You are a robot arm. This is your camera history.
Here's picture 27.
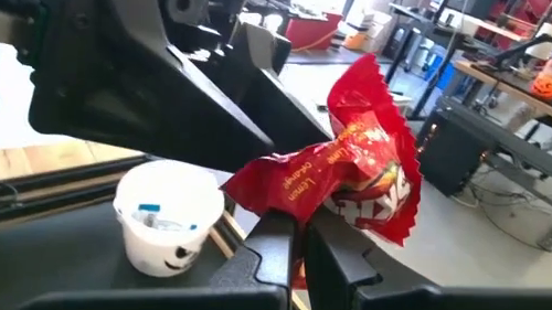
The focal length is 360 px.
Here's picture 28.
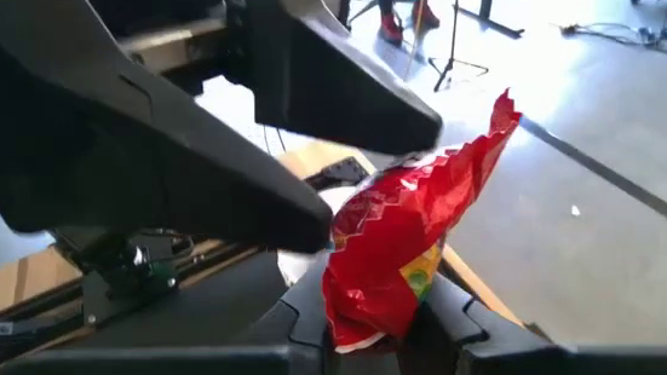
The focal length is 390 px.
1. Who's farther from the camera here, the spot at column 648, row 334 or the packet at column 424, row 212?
Probably the spot at column 648, row 334.
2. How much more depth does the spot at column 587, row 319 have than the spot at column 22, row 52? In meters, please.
Close to 1.23 m.
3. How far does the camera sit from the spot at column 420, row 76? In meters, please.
Depth: 2.63 m.
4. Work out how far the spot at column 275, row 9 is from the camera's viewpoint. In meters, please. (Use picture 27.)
Its depth is about 2.81 m.
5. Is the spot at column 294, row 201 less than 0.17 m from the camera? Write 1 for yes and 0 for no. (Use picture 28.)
1
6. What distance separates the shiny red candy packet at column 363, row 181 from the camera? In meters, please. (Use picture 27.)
Maybe 0.10 m.
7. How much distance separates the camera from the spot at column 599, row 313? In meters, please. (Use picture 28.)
1.31 m or so.
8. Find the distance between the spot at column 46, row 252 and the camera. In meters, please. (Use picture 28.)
Looks like 0.64 m.
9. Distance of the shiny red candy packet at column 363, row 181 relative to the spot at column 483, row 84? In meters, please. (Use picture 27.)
approx 3.38 m
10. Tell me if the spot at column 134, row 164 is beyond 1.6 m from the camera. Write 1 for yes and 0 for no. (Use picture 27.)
0
